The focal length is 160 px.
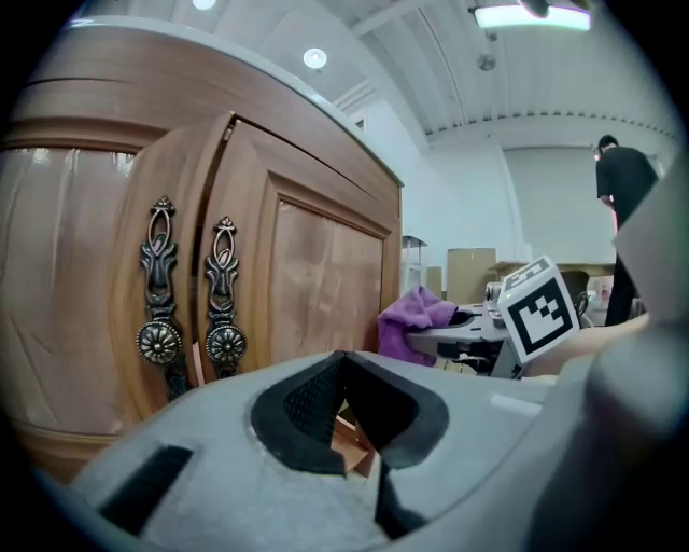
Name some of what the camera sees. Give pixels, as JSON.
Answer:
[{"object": "handles", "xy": [159, 270]}]

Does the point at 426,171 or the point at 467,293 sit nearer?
the point at 467,293

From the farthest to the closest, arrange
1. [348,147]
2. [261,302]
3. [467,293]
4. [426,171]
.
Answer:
[426,171]
[467,293]
[348,147]
[261,302]

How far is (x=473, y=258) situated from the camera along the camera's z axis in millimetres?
1754

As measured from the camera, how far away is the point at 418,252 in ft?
6.584

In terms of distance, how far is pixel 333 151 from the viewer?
158mm

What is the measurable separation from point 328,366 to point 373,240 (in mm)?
179

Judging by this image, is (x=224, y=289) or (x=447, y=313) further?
(x=447, y=313)

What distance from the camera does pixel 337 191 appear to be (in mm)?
164

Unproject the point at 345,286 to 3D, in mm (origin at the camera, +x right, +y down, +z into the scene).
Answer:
(1, 16, 185)

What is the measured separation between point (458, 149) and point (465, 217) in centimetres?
112.4

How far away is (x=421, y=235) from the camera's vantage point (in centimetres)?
218.0

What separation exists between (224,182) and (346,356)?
13.9 cm

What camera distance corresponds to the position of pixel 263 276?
11.1cm

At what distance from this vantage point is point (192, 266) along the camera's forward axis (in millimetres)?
74

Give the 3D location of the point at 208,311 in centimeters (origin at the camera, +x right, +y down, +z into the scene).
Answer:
(-8.1, 2.3, 7.9)

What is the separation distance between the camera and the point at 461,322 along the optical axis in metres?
0.186

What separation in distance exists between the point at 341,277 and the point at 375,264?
2.85 inches
